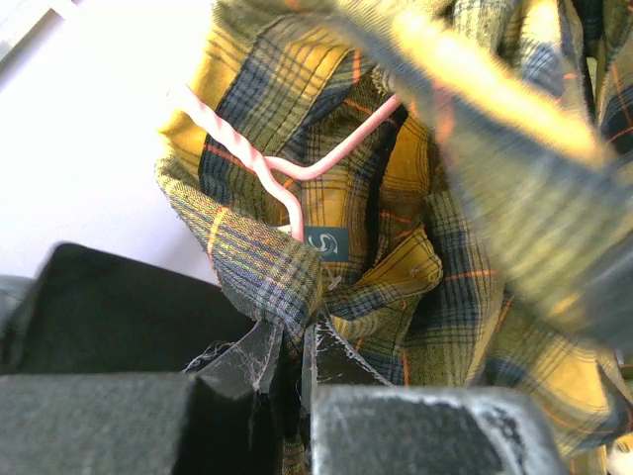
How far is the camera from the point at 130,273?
0.360 meters

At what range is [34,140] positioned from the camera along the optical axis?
0.440m

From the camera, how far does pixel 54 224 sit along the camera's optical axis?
1.628 ft

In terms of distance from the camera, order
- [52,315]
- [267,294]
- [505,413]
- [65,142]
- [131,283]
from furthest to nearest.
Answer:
[65,142]
[131,283]
[52,315]
[267,294]
[505,413]

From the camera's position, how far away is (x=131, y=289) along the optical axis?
0.342 metres

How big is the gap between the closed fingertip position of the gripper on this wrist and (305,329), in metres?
0.039

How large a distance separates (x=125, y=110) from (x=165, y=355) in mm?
330

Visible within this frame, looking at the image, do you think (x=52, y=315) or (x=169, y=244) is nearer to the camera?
(x=52, y=315)

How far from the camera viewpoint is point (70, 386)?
0.033 meters

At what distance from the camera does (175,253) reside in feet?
2.073

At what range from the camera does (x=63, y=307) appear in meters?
0.282

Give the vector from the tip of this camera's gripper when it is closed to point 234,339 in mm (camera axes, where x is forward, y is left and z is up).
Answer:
(236, 78, -74)

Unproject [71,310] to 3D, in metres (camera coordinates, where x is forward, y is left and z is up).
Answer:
(0.284, 0.186, -0.052)

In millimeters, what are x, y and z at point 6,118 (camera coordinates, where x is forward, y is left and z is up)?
(423, 350, 136)

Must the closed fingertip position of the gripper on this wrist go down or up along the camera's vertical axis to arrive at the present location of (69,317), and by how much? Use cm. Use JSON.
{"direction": "down", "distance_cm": 3.1}

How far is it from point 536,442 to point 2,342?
303 millimetres

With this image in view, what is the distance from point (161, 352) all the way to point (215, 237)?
242 mm

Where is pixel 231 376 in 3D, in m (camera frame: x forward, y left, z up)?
(0.075, 0.018, -0.027)

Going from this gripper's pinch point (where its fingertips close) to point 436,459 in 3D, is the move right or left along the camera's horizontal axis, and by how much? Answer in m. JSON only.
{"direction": "right", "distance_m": 0.017}

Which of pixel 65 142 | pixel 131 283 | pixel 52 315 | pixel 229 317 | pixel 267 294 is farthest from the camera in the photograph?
pixel 65 142

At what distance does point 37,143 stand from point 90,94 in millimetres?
84

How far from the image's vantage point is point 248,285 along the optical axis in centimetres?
11.0

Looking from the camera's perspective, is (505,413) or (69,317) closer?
(505,413)

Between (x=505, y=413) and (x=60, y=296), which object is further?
(x=60, y=296)

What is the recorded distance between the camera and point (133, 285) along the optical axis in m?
0.349

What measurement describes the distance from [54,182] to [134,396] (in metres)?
0.547

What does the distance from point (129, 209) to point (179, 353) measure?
303 mm
